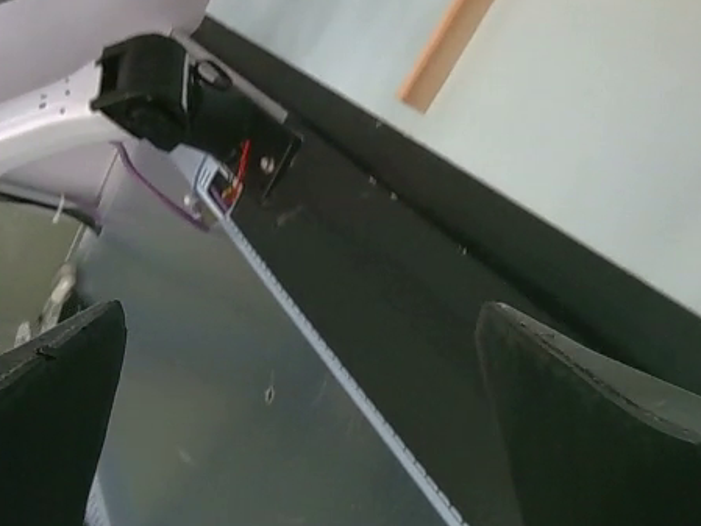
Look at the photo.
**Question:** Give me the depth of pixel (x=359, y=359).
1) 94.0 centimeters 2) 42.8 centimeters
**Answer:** 2) 42.8 centimeters

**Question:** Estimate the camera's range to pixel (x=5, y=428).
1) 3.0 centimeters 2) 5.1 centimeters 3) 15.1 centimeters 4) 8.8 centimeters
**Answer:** 4) 8.8 centimeters

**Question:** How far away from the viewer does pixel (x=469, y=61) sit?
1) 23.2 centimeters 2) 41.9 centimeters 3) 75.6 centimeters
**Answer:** 2) 41.9 centimeters

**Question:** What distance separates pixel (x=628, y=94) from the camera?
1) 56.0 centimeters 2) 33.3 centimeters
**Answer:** 2) 33.3 centimeters

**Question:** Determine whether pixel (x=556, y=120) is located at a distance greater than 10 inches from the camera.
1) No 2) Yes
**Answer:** 2) Yes

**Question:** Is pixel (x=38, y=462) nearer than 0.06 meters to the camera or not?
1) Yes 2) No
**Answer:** 2) No

